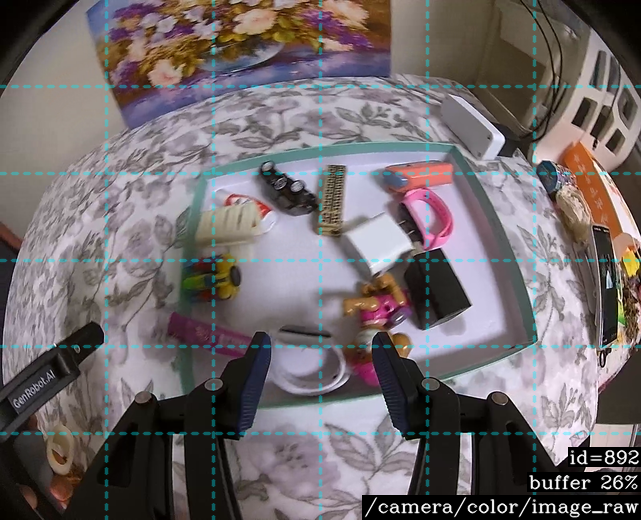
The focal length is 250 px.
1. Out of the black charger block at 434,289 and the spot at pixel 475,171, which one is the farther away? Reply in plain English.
As for the black charger block at 434,289 and the spot at pixel 475,171, the farther away is the spot at pixel 475,171.
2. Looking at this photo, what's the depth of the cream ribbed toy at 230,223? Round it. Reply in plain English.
The camera sees the cream ribbed toy at 230,223 at a depth of 18 cm.
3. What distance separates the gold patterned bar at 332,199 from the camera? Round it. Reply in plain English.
From the lens, the gold patterned bar at 332,199 is about 22 cm away.
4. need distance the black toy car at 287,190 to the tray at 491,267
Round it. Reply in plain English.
Measured in 3D, the distance from the black toy car at 287,190 to the tray at 491,267 is 21 cm.
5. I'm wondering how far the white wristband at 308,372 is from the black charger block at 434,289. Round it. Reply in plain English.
The segment joining the black charger block at 434,289 and the white wristband at 308,372 has a length of 11 cm.
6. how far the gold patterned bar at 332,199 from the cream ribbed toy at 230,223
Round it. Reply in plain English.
The 3D distance between the gold patterned bar at 332,199 and the cream ribbed toy at 230,223 comes to 9 cm.
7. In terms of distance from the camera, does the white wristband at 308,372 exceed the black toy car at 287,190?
No
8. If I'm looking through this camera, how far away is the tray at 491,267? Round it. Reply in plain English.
The tray at 491,267 is at a depth of 20 cm.
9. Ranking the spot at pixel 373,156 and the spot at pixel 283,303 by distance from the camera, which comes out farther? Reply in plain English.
In terms of distance to the camera, between the spot at pixel 373,156 and the spot at pixel 283,303 the larger belongs to the spot at pixel 373,156.
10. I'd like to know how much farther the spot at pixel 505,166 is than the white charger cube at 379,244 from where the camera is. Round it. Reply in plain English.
Along the optical axis, the spot at pixel 505,166 is offset behind the white charger cube at 379,244 by 7 cm.
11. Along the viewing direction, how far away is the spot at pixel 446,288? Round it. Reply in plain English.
The estimated depth of the spot at pixel 446,288 from the camera is 15 cm.
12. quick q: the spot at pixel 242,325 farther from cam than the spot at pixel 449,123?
No
